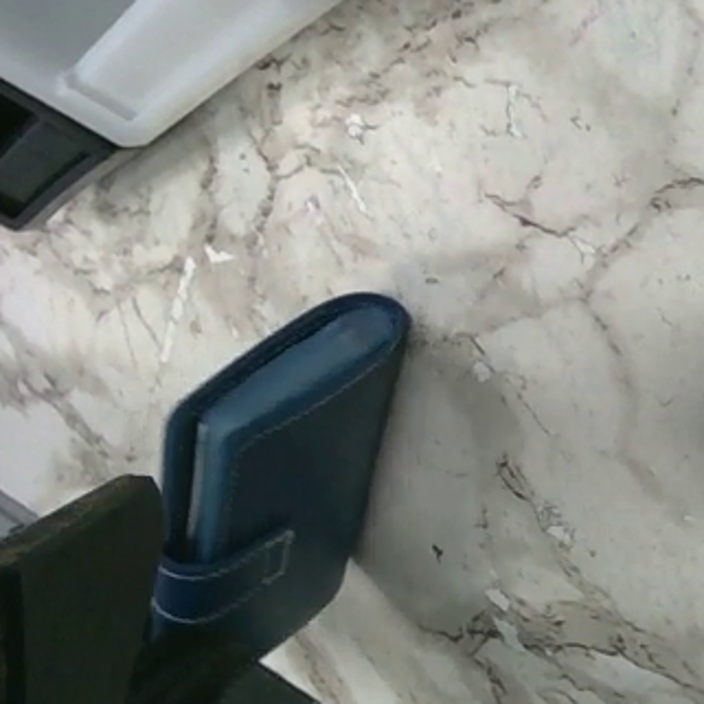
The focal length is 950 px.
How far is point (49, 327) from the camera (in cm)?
47.5
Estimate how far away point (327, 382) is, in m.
0.232
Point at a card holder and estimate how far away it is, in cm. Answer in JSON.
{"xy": [275, 433], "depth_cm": 22.2}
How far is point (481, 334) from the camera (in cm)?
24.1
